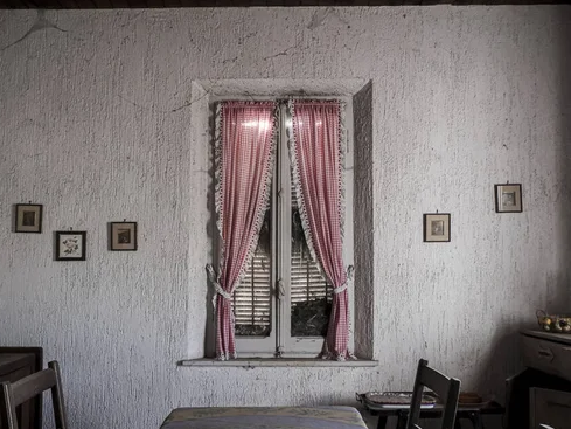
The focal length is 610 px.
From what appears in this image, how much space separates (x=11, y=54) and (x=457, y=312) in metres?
3.24

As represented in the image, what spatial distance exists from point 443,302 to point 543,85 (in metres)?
1.50

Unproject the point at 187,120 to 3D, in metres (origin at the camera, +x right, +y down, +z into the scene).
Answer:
(-0.62, -0.59, 3.85)

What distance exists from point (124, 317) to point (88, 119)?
4.12 feet

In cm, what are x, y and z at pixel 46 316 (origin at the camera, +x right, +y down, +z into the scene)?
(-148, 63, 377)

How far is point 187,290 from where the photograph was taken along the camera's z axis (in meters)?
3.78

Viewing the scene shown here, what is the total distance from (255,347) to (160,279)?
75cm

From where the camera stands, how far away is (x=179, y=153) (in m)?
3.84

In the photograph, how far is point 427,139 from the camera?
3.84 meters

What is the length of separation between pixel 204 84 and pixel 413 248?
1682 millimetres

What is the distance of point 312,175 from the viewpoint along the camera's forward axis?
13.0ft

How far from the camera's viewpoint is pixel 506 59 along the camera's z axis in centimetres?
387

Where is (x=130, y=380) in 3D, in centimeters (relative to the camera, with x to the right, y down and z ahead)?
(-95, 101, 373)

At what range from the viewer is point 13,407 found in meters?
2.07

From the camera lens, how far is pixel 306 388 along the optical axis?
12.2ft

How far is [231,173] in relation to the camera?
13.0ft

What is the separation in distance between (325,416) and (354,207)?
184 cm

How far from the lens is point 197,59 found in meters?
3.87
